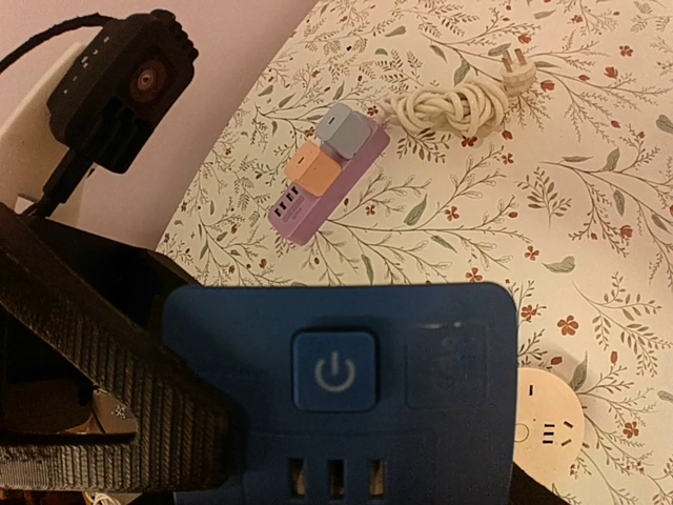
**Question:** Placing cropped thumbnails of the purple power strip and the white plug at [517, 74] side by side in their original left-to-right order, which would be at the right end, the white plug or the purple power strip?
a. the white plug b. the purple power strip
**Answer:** a

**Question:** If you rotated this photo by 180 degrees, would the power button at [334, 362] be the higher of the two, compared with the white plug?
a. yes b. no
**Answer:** a

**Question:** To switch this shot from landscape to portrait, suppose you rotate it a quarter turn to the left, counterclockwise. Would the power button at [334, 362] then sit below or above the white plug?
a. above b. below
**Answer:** b

